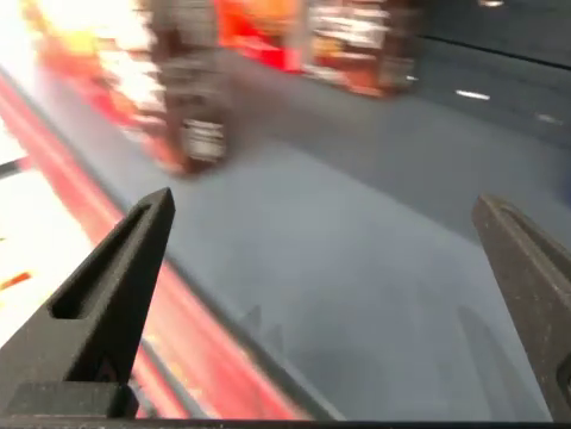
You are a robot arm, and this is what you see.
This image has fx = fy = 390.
[request] is the grey shelf located at (395, 274) more distant from the lens than point (432, 98)
(A) Yes (B) No
[reply] (B) No
[request] is point (406, 94) more distant from the lens than point (63, 300)
(A) No (B) Yes
[reply] (B) Yes
[request] is point (200, 192) more distant from the lens than point (284, 269)
(A) No (B) Yes
[reply] (B) Yes
[request] How far into the scene is point (482, 138), counting from the camera?
(A) 192 cm (B) 32 cm (C) 106 cm (D) 58 cm
[reply] (B) 32 cm
